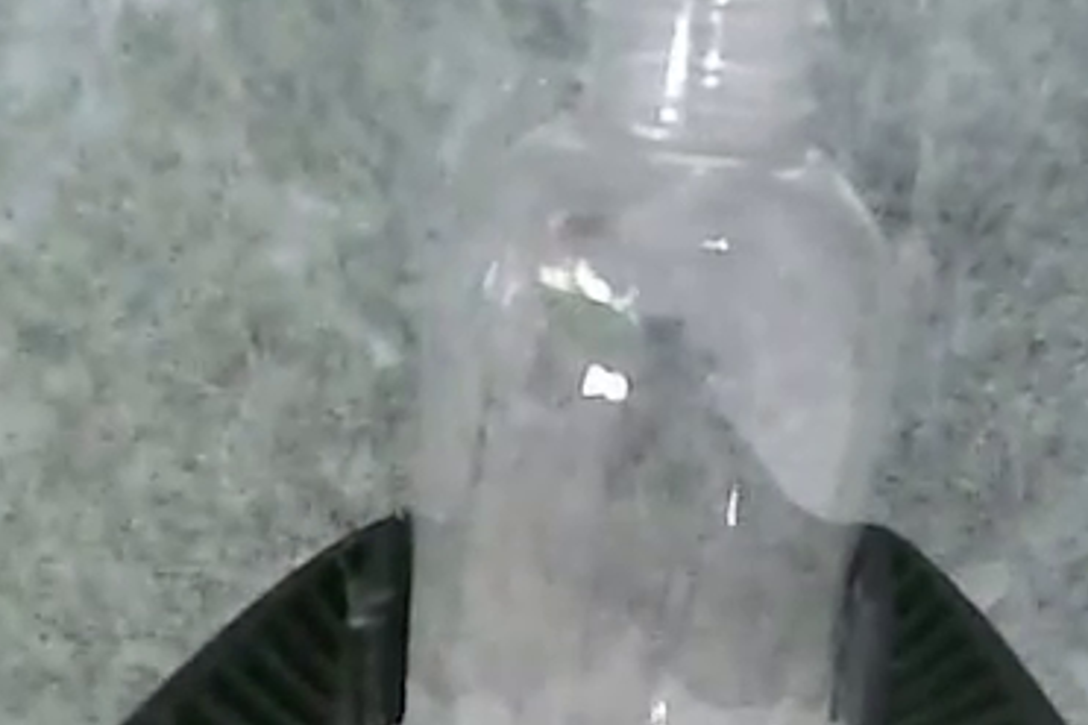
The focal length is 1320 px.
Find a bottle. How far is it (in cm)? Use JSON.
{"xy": [661, 330], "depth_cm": 12.4}
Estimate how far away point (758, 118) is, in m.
0.120
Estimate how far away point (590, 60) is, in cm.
12.0
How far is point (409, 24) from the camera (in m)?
0.123
